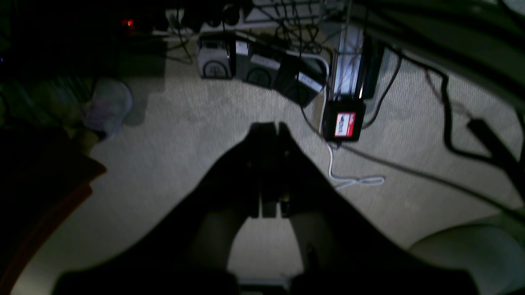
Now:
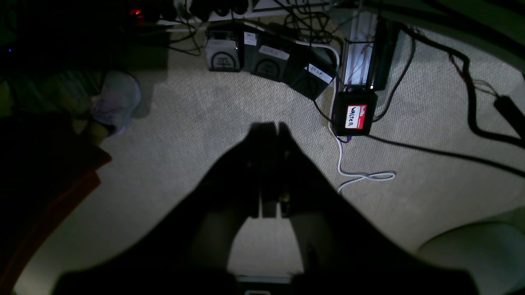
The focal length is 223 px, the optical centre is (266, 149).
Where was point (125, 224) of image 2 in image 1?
[117, 229]
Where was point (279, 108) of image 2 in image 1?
[270, 115]
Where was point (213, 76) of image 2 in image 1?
[205, 83]
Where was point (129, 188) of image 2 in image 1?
[121, 193]
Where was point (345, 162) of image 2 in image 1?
[335, 167]
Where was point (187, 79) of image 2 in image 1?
[179, 86]
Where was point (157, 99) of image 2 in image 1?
[149, 106]
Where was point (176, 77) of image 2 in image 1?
[168, 84]
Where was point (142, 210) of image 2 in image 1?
[134, 214]
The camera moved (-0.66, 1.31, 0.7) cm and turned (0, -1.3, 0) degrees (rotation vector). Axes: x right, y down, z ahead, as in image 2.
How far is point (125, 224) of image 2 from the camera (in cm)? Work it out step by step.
Same point in image 1: (117, 229)
Lens distortion: small
Without the rotation = (117, 229) rotated by (0, 1.3, 0) degrees = (124, 228)
Disparity in y = 228 - 224 = 4 px, too small to triangulate
Depth ~ 72.6 cm
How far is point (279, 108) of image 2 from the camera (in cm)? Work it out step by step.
Same point in image 1: (270, 115)
Lens distortion: small
Without the rotation = (270, 115) rotated by (0, 1.3, 0) degrees = (275, 115)
Disparity in y = 115 - 108 = 7 px, too small to triangulate
Depth ~ 44.6 cm
